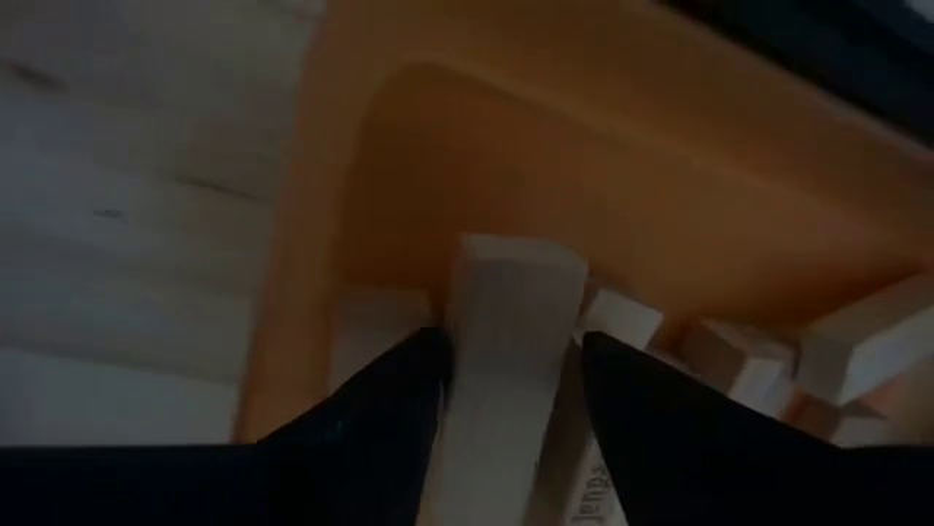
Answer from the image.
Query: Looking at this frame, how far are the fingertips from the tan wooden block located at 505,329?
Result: 0.011 m
